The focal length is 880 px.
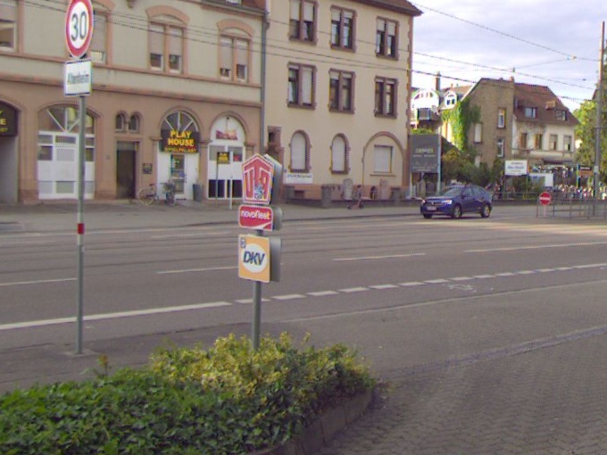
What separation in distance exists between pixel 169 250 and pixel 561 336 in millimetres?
10645

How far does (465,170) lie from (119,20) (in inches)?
1278

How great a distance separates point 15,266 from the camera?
15.4 meters

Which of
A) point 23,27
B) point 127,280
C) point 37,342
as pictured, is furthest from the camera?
point 23,27

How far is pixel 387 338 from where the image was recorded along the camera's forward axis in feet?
31.2

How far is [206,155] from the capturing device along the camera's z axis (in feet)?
141

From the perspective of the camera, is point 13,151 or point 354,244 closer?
point 354,244

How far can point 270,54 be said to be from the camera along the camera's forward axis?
1785 inches

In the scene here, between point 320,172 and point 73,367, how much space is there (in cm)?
4086

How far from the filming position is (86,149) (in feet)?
127

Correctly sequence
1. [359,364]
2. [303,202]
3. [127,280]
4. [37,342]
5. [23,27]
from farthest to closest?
[303,202]
[23,27]
[127,280]
[37,342]
[359,364]

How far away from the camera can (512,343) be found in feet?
30.1

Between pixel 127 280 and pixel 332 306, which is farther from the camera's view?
pixel 127 280

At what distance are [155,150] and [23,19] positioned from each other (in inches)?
319

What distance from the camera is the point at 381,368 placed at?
8.24m

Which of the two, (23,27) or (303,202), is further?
(303,202)

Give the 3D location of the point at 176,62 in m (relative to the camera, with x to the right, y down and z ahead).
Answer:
(-5.84, -7.38, 41.39)

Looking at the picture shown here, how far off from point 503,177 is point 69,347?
190 feet

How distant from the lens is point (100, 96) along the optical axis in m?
38.4

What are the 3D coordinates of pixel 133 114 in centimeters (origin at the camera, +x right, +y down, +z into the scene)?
(-751, -487, 4004)

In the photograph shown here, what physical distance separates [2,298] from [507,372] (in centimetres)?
722

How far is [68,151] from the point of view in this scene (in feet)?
125

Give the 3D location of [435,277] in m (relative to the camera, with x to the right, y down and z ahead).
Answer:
(2.32, 0.84, 15.23)
